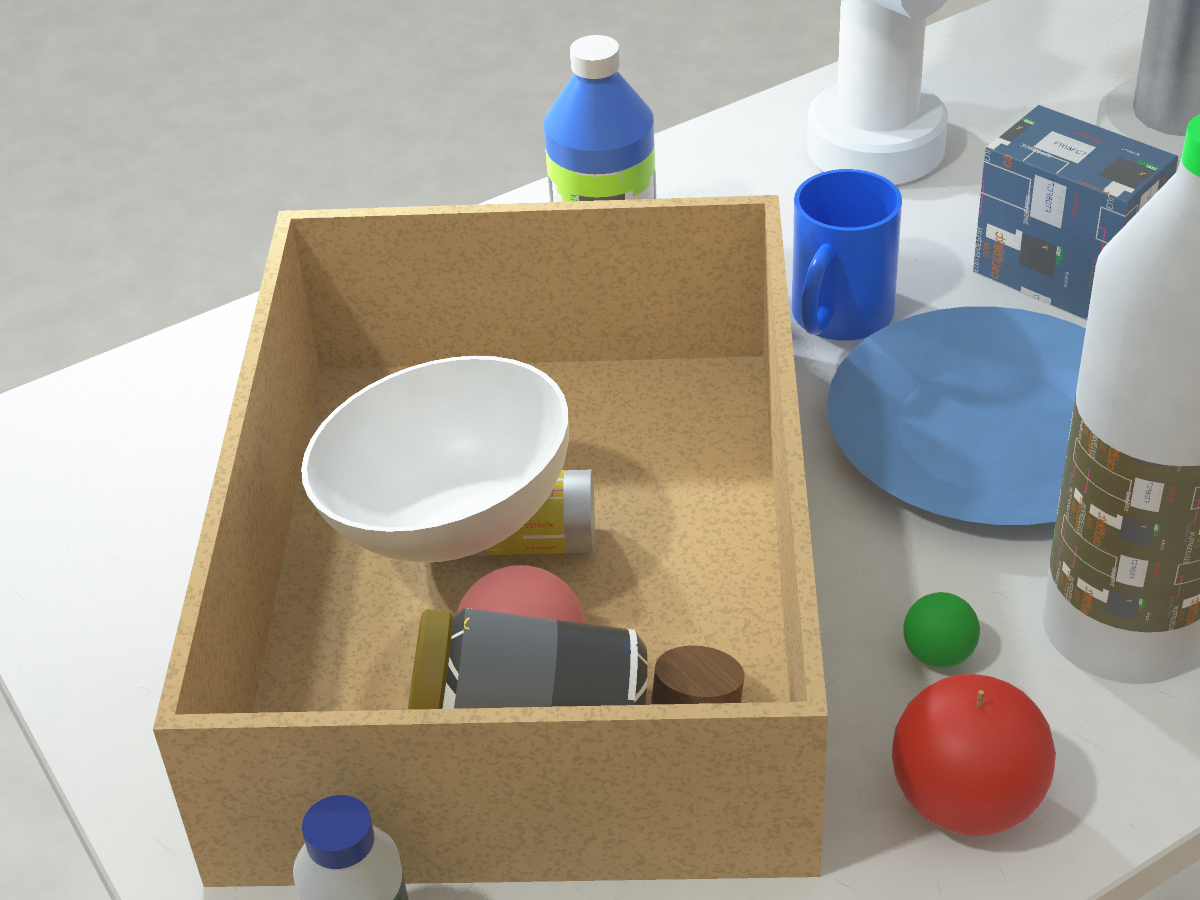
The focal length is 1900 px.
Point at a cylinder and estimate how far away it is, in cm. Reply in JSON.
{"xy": [697, 677], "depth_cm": 96.0}
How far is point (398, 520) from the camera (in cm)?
103.9
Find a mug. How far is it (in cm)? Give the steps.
Location: (842, 259)
Edges: (843, 340), (849, 169)
Apparent size = √((849 − 843)² + (340 − 169)²) = 171 px
Physical size ≈ 10.9 cm
Distance = focal length × physical size ÷ apparent size = 1900 × 10.9 ÷ 171 = 121.1 cm
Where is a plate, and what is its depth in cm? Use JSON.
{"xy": [963, 411], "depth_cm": 115.3}
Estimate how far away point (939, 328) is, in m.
1.195
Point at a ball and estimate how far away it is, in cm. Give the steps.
Location: (941, 630)
Edges: (903, 630), (979, 630)
Apparent size = 979 − 903 = 76 px
Physical size ≈ 3.9 cm
Distance = focal length × physical size ÷ apparent size = 1900 × 3.9 ÷ 76 = 97.5 cm
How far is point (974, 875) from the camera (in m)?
0.911
